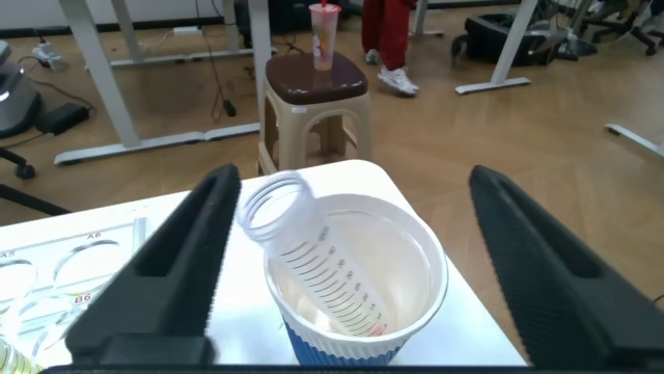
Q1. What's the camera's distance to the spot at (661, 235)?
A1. 127 cm

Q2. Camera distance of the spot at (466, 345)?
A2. 21 cm

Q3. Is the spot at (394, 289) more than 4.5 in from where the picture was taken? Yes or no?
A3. Yes

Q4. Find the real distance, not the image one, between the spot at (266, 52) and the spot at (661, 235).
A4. 168 cm

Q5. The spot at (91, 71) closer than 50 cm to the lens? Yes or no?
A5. No

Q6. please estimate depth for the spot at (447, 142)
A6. 163 cm

